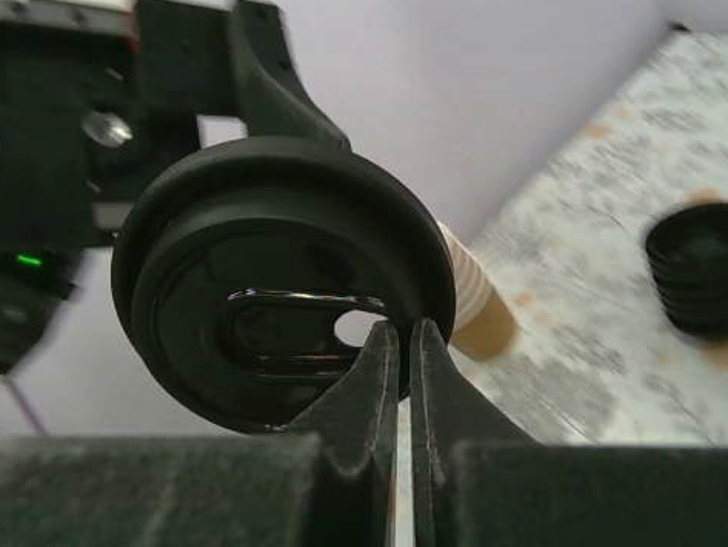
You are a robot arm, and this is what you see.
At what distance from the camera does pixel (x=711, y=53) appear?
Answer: 28.2 inches
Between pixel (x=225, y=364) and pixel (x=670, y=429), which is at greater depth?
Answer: pixel (x=670, y=429)
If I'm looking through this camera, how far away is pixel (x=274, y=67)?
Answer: 9.6 inches
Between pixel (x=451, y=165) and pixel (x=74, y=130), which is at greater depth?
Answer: pixel (x=451, y=165)
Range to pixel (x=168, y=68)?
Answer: 9.6 inches
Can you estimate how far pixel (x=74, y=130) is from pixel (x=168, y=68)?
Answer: 1.7 inches
